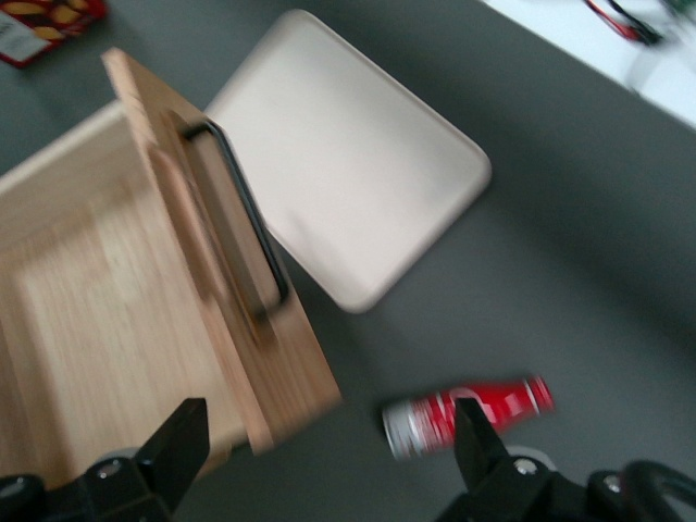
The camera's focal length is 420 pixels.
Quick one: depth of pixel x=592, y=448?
46.6 centimetres.
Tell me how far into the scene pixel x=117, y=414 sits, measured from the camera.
35.7 centimetres.
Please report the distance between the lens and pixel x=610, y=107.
48.8 centimetres.
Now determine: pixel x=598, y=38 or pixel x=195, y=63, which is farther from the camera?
Pixel x=195, y=63.
